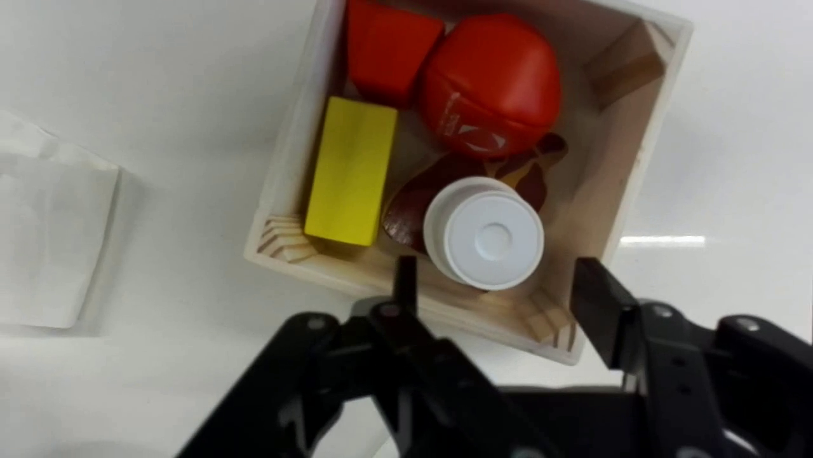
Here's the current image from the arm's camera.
grip width for the yellow block at (350, 172): 3.1 cm
distance from the yellow block at (350, 172) to the coffee pod at (495, 238): 6.9 cm
the yellow block at (350, 172) max extent: 6.1 cm
the coffee pod at (495, 238) z distance from camera: 17.3 cm
